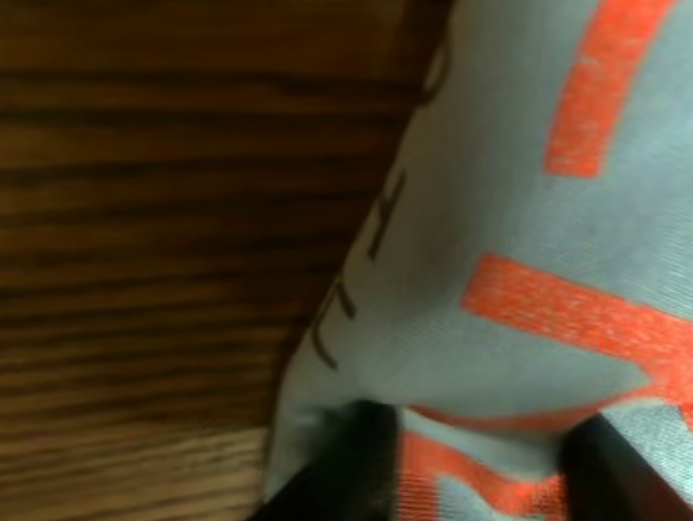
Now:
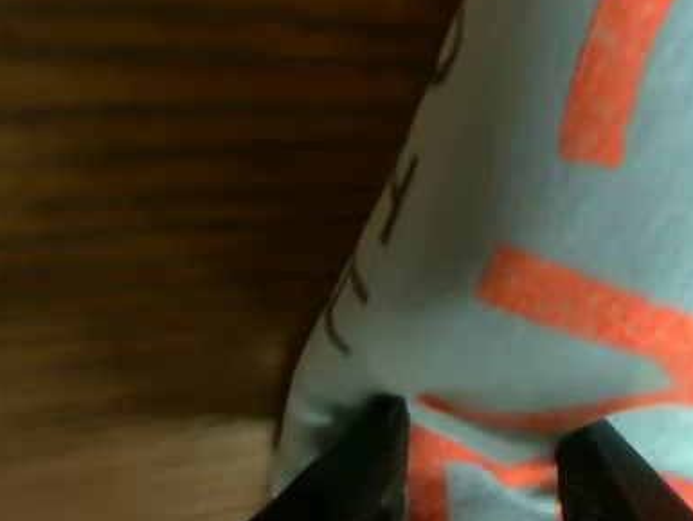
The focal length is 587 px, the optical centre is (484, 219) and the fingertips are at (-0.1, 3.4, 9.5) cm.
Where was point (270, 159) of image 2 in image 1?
[258, 208]
